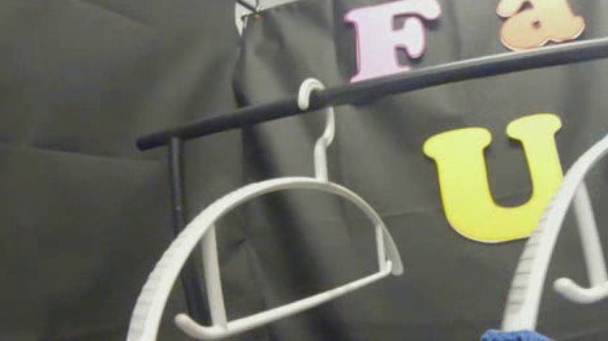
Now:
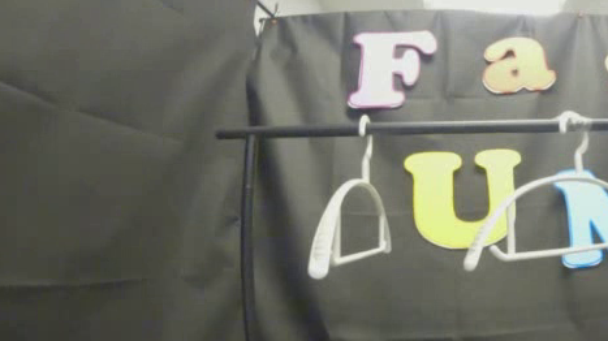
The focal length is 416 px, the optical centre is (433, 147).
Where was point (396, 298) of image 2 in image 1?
[436, 310]
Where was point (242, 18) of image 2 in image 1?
[220, 19]
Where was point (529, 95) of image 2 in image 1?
[557, 49]
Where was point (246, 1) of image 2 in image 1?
[223, 0]
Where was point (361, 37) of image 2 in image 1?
[353, 14]
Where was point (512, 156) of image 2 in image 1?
[550, 121]
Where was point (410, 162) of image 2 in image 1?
[431, 145]
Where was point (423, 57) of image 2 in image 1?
[427, 24]
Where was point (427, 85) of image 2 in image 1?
[437, 54]
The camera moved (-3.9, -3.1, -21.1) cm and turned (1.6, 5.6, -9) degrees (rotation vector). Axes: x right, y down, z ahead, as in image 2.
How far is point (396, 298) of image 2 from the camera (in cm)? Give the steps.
In image 1: (436, 310)
Lens distortion: too large to triangulate
Depth by eye ≈ 104.1 cm
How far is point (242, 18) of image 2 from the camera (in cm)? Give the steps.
In image 1: (220, 19)
Lens distortion: too large to triangulate
Depth by eye ≈ 134.3 cm
